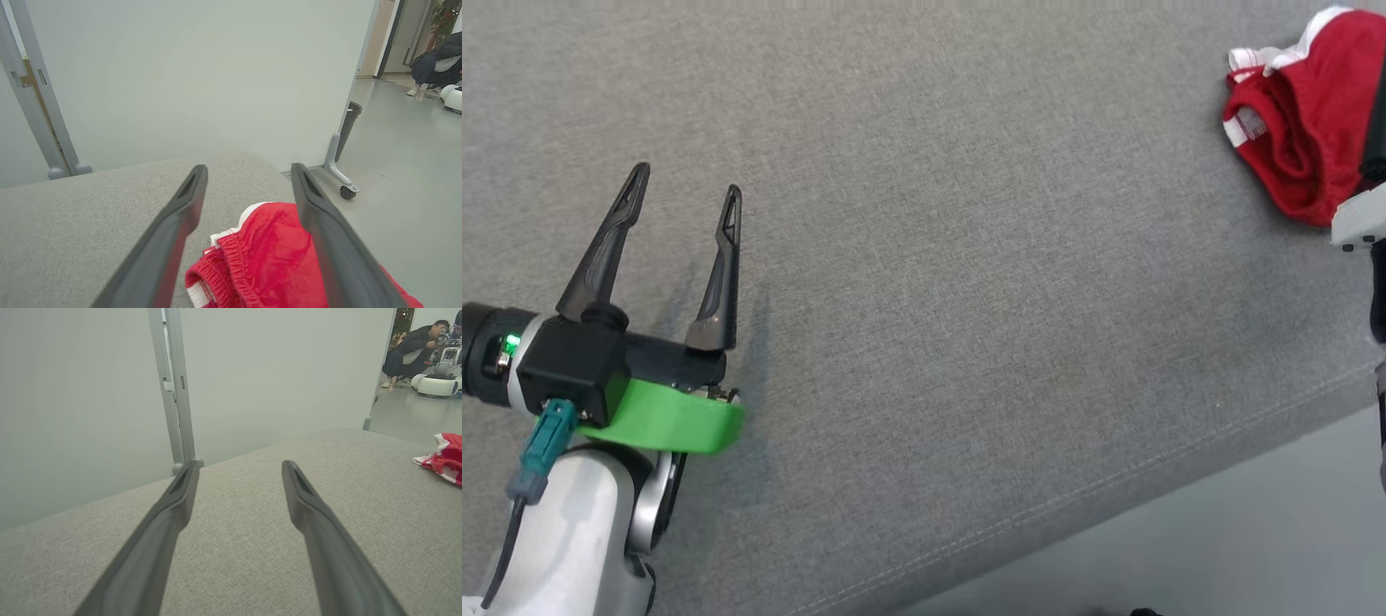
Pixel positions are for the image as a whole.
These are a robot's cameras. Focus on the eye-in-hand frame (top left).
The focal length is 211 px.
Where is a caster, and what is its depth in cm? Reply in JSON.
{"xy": [345, 192], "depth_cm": 92.9}
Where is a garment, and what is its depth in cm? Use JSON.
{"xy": [268, 257], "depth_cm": 20.4}
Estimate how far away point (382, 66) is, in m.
3.453
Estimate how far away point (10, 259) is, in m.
0.214
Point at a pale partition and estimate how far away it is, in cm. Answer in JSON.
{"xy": [182, 77], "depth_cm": 61.1}
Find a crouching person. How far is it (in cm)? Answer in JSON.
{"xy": [439, 60], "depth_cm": 246.3}
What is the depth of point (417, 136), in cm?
165.0
